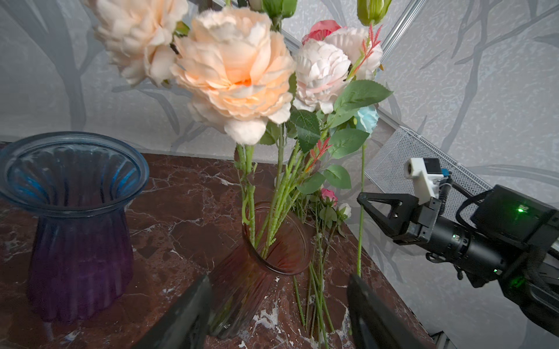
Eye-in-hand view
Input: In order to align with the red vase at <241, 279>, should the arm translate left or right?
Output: left
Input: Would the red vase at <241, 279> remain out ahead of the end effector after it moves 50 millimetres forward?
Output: yes
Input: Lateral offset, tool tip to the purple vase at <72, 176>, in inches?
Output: 8.5 inches to the left
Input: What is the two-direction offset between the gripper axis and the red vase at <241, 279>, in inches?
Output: 1.9 inches to the left; 5.8 inches down
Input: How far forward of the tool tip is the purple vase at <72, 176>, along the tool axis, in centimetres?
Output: ~11.9 centimetres
